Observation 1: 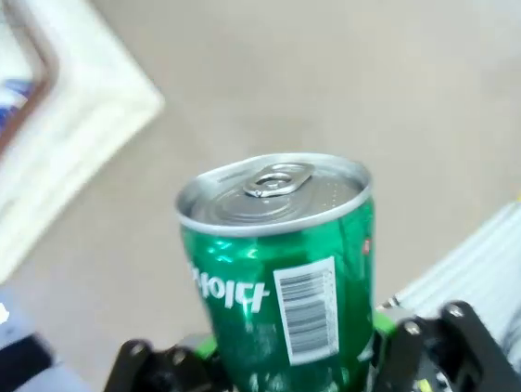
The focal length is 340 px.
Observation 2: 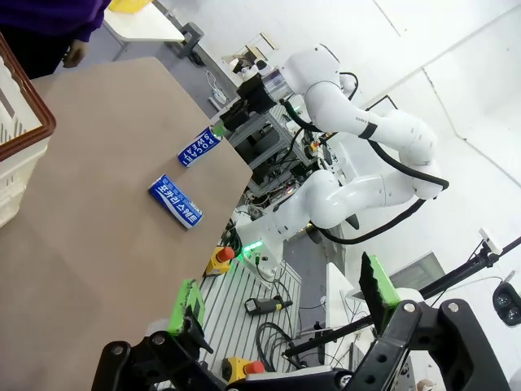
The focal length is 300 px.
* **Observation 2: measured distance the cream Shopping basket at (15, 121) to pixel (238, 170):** 81.5 cm
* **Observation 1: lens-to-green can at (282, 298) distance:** 8.7 cm
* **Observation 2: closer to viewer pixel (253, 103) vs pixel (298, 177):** Pixel (253, 103)
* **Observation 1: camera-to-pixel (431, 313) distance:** 53.0 cm
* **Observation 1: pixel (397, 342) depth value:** 9.3 cm
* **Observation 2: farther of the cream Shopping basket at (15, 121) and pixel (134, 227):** Pixel (134, 227)
